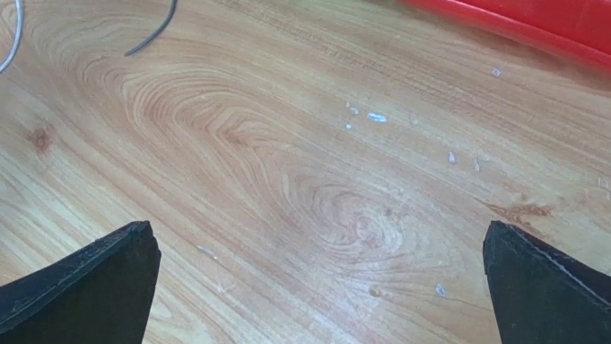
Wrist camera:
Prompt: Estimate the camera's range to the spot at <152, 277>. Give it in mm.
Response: 149 mm

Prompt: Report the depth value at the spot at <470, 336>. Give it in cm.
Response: 22.6 cm

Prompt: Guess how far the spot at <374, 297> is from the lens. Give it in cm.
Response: 24.4 cm

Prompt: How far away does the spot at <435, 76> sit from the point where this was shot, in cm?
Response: 25.1 cm

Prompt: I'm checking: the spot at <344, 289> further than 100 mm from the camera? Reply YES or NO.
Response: YES

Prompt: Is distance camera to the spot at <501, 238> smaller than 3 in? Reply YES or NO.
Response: NO

